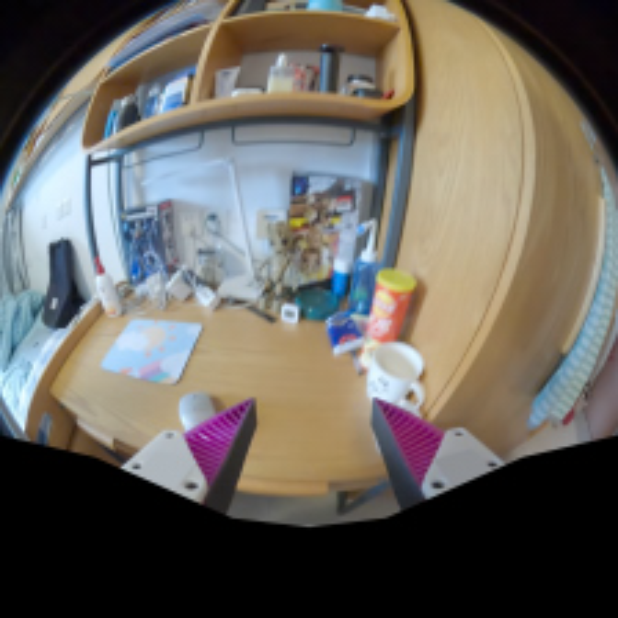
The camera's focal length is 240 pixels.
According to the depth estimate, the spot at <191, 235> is 72.3 cm from the camera.
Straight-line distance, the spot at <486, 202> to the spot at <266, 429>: 48.6 cm.
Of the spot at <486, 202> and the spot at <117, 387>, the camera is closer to the spot at <486, 202>.
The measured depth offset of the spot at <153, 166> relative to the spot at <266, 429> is 20.9 cm.
